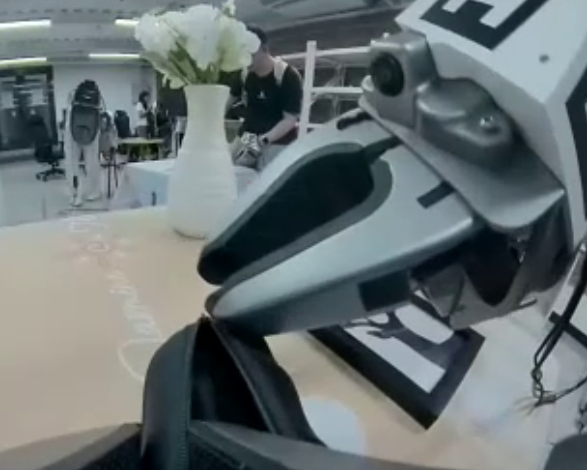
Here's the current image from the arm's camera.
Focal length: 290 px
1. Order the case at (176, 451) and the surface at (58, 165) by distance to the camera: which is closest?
The case at (176, 451) sits closer.
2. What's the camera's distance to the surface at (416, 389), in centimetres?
The surface at (416, 389) sits about 21.0 cm away.
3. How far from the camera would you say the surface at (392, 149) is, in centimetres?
Looks like 12.8 cm.
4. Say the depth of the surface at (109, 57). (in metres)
Somewhere near 4.018 m.
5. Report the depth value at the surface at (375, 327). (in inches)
11.0 in or so.
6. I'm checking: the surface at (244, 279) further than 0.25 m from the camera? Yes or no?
No.
